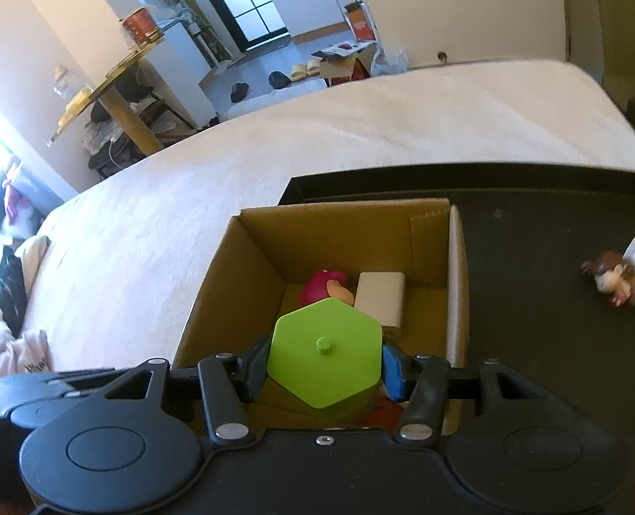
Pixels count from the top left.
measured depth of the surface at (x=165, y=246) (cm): 41.9
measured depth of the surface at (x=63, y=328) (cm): 45.2
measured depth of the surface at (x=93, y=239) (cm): 58.5
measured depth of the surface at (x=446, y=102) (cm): 35.6
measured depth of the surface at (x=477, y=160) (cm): 28.5
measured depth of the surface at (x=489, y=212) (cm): 24.9
